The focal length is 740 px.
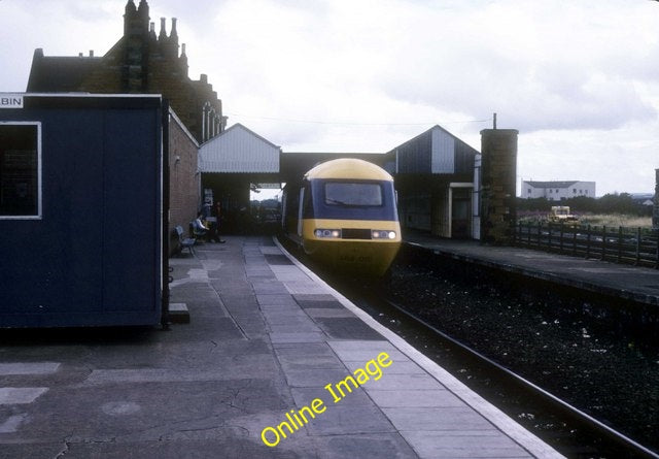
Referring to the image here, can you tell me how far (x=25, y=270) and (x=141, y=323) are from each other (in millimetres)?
1450

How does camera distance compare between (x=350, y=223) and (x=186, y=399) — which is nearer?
(x=186, y=399)

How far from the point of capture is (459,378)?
30.7 ft

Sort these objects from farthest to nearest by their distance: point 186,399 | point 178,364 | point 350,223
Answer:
point 350,223, point 178,364, point 186,399

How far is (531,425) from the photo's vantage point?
23.8ft

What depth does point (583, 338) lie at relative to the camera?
485 inches

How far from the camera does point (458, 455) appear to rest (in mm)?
4957

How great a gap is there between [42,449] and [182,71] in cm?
3398

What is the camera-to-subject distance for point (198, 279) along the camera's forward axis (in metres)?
15.8

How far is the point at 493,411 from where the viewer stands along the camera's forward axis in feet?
19.9

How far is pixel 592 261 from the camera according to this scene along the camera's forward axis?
22562 millimetres

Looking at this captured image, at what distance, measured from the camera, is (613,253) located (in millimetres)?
22547

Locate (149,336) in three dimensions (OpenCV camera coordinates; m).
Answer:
(-2.26, 1.35, 9.29)

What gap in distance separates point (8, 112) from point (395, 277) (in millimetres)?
15603

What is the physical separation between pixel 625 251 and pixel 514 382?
48.5ft

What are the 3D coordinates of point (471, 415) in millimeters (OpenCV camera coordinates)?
(1138, 1490, 5934)

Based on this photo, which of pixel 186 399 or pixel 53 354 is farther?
pixel 53 354

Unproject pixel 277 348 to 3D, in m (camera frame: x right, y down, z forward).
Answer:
(-0.61, 1.38, 8.61)

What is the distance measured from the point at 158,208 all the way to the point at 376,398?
379 centimetres

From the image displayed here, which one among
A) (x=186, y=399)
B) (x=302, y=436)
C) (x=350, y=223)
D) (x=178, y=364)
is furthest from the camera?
(x=350, y=223)

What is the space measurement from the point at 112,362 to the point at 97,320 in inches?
40.2

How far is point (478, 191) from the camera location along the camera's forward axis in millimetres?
36875
